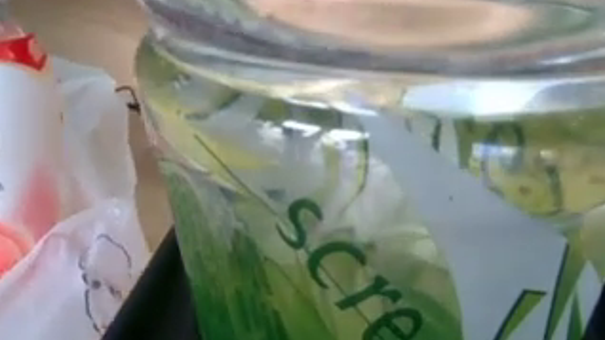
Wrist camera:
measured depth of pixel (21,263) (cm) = 33
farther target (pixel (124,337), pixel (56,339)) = pixel (56,339)
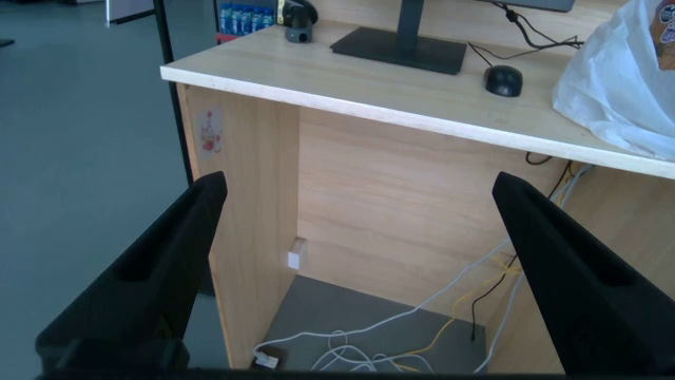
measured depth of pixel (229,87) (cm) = 47
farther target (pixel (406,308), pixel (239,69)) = pixel (406,308)
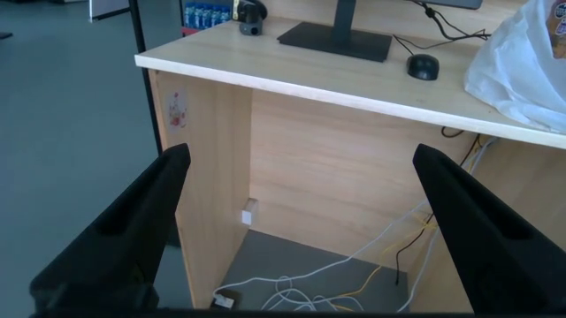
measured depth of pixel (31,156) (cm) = 169
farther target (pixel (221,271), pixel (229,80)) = pixel (221,271)
